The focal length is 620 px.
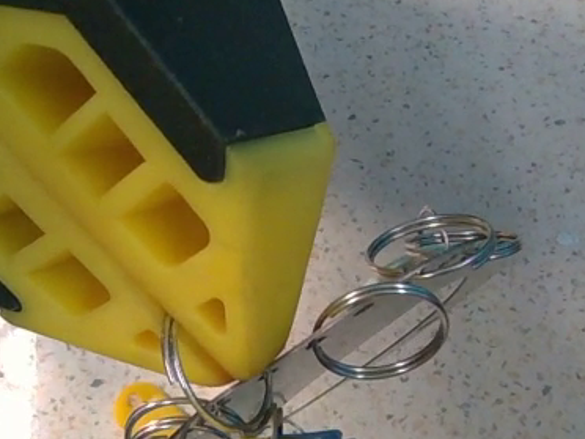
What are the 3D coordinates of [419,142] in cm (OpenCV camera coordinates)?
(6.2, -3.8, 31.0)

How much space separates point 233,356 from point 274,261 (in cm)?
1.6

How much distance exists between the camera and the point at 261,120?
0.082 meters

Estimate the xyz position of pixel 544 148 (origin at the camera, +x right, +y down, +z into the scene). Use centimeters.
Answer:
(12.5, -3.5, 31.2)

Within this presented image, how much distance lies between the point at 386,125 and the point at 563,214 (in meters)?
0.095

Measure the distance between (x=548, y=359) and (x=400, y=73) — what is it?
158 millimetres

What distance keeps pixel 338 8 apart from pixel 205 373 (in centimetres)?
28.8

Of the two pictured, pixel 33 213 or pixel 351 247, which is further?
pixel 351 247

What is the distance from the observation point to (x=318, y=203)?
0.098 metres

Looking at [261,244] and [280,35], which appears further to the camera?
[280,35]

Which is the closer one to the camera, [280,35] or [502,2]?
[280,35]

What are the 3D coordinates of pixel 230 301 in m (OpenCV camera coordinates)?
(-0.009, 0.011, 0.085)

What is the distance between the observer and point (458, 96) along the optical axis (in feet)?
1.057

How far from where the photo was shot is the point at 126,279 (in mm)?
86

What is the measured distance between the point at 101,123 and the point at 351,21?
28.6cm

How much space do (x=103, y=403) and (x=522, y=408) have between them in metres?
0.177

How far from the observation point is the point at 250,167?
0.075 m

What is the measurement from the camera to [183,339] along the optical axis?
0.090 metres

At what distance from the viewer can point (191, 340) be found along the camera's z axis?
3.56 inches

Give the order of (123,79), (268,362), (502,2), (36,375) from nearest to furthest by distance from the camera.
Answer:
(123,79) → (268,362) → (36,375) → (502,2)

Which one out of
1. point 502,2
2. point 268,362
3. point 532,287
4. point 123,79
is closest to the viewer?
point 123,79

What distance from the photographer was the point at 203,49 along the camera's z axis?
7.8 cm

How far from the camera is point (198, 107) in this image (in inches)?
2.77
